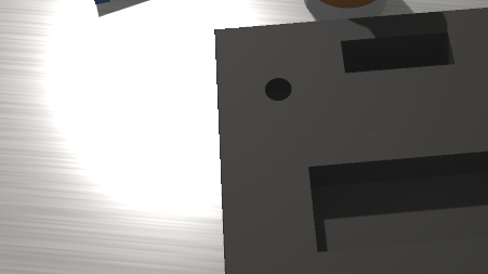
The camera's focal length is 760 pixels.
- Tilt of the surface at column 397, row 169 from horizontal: 90°
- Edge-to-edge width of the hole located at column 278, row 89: 11 millimetres
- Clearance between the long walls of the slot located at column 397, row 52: 17 millimetres
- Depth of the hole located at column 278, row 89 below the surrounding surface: 9 millimetres
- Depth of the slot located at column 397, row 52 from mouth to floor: 24 millimetres
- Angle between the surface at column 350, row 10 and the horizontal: 89°
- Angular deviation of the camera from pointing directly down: 30°
